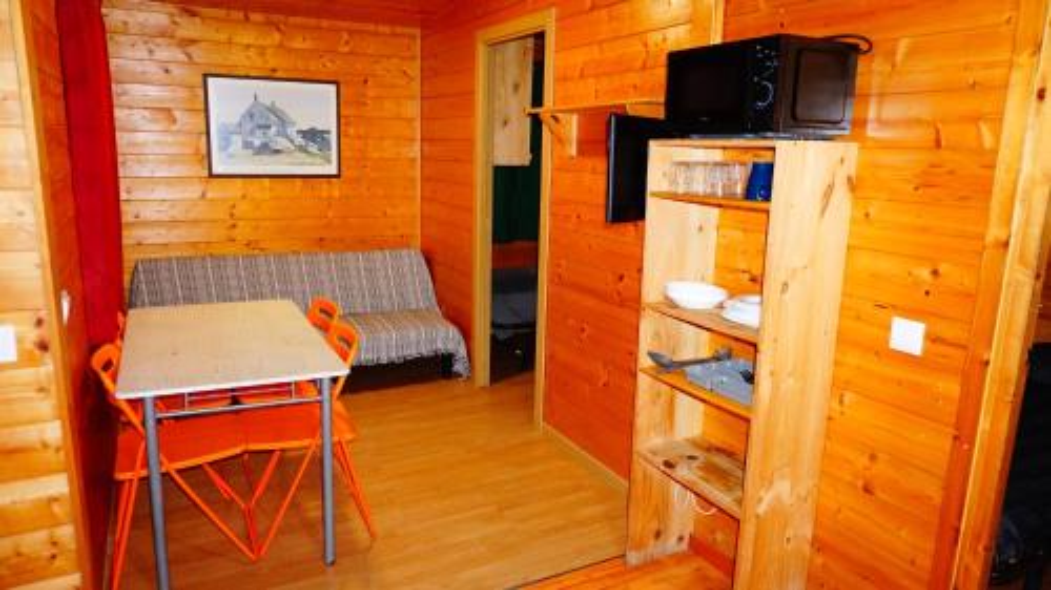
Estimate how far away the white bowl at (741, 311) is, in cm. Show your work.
Endpoints: (721, 311), (761, 311)
Actual span ≈ 12.7 cm
Span in the image = 761 − 721 = 40 px
Focal length ≈ 730 px
Distance = focal length × actual span ÷ span in the image = 730 × 12.7 ÷ 40 = 231.8 cm
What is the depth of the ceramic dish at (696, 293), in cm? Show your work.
Endpoints: (664, 292), (727, 297)
Actual span ≈ 21.8 cm
Span in the image = √((727 − 664)² + (297 − 292)²) = 63 px
Distance = focal length × actual span ÷ span in the image = 730 × 21.8 ÷ 63 = 252.6 cm
